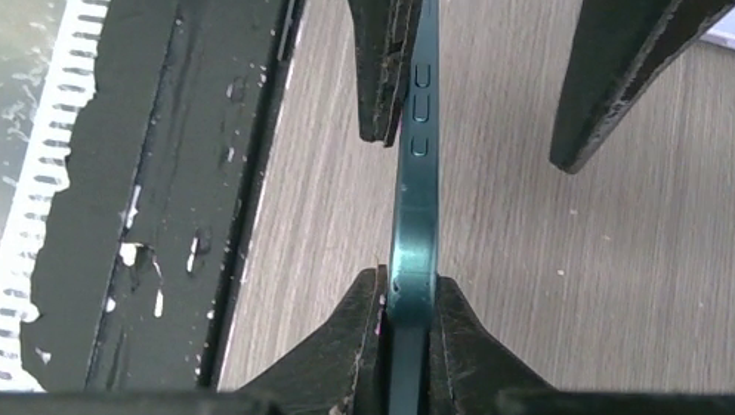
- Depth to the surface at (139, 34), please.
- 38.8 centimeters
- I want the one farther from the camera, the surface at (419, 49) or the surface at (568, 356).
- the surface at (568, 356)
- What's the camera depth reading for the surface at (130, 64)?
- 38.6 centimeters
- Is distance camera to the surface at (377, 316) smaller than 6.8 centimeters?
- no
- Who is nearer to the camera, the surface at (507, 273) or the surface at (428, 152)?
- the surface at (428, 152)
